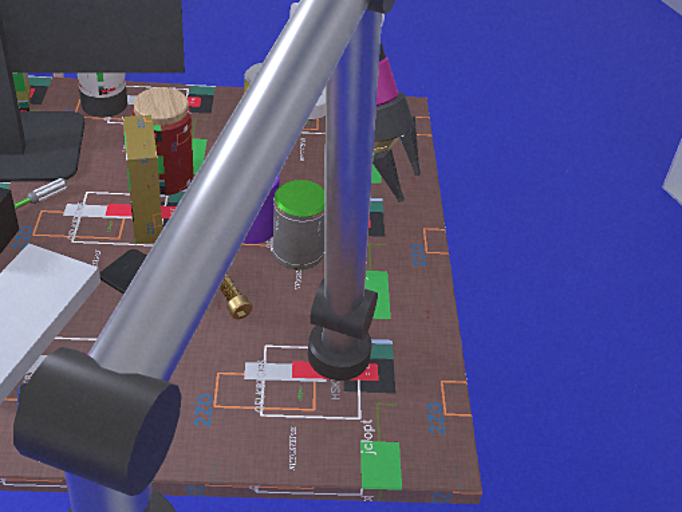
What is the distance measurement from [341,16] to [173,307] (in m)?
0.264

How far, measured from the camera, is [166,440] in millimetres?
517

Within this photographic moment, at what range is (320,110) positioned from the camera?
1.539 m

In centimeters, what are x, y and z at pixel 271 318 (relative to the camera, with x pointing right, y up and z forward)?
(-9.3, -8.2, 123.2)

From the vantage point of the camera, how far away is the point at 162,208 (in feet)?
4.486

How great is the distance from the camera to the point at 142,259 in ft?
4.196

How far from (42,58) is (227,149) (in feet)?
2.818

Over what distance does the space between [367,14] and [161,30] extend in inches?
26.07

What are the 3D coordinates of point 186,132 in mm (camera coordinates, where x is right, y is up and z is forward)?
(-224, 180, 1326)

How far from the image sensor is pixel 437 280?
4.276 feet

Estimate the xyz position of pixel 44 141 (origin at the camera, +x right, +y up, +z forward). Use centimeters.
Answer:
(-46.7, 18.1, 144.2)

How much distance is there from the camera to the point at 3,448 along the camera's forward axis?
3.493 feet

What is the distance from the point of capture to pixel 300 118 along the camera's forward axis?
0.619 metres

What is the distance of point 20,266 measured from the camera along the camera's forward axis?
1223mm

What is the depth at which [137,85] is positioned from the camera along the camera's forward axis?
62.37 inches
